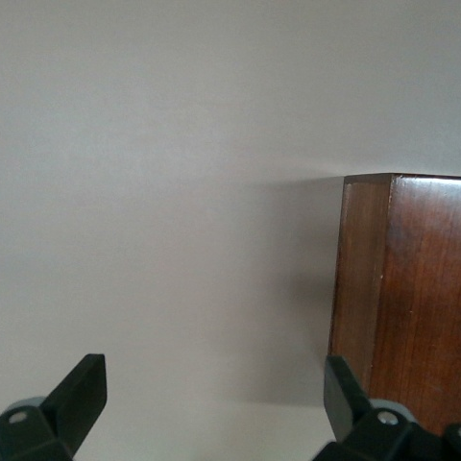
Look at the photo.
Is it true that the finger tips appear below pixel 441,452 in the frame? no
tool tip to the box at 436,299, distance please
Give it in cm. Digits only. 33.7
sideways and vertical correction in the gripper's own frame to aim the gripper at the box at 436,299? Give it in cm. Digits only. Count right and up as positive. (23.0, -3.1)
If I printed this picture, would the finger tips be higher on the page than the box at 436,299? no
